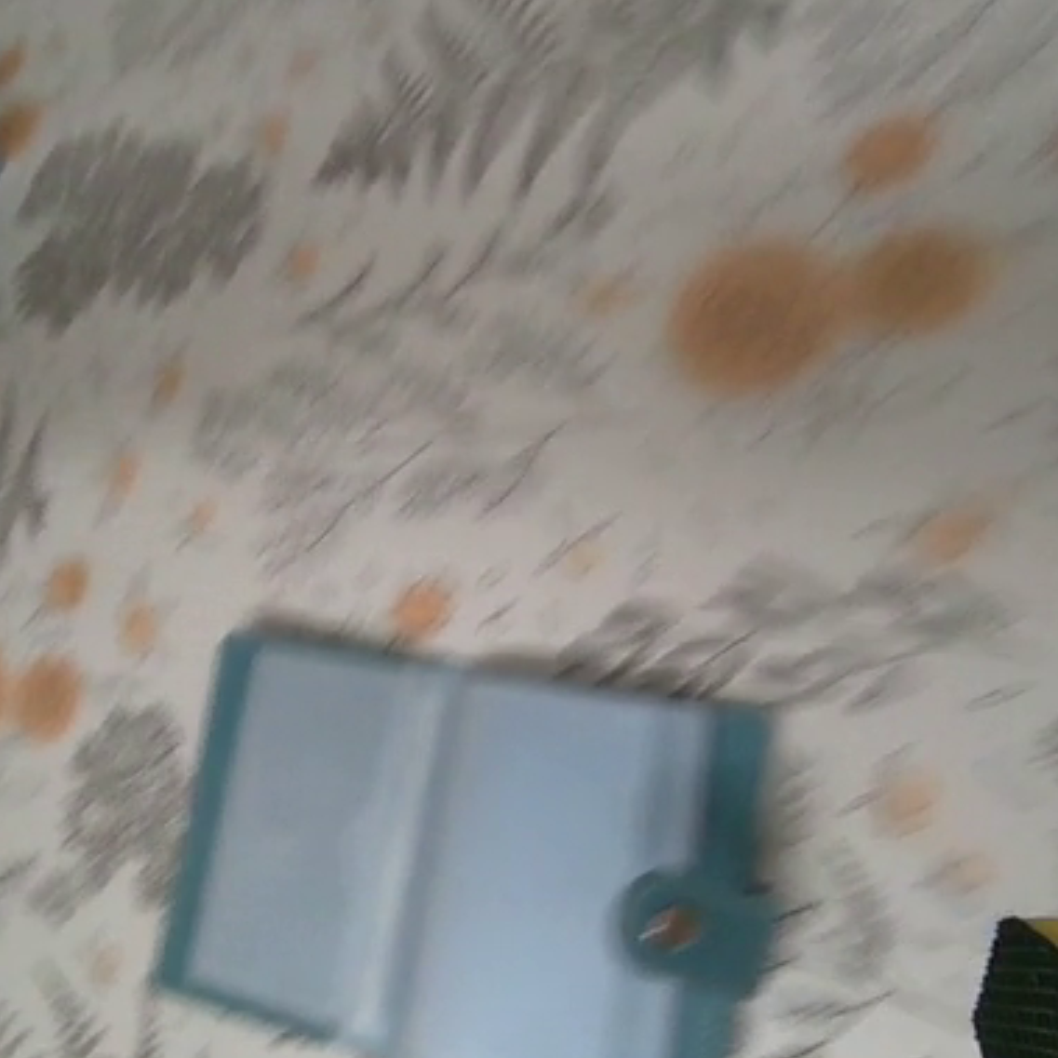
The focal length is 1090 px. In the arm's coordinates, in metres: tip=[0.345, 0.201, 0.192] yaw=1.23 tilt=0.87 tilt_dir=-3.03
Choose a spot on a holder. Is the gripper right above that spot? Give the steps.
Holder: pixel (475, 883)
Where the gripper would land: (815, 936)
Offset right in the picture: about -0.079 m
Offset up in the picture: about 0.013 m
Picture right, in the arm's axes = (cos(yaw), sin(yaw)) = (cos(1.23), sin(1.23)) = (0.334, 0.942)
Picture up, in the arm's axes = (-sin(yaw), cos(yaw)) = (-0.942, 0.334)
Move = offset right * picture right + offset up * picture up = -0.079 * (0.334, 0.942) + 0.013 * (-0.942, 0.334) = (-0.039, -0.070) m
New position = tip + move = (0.345, 0.201) + (-0.039, -0.070) = (0.306, 0.131) m
Distance to move = sqrt((-0.039)^2 + (-0.070)^2) = 0.080 m
Lined up (within 0.02 m)? 0.080 >= 0.02, so no
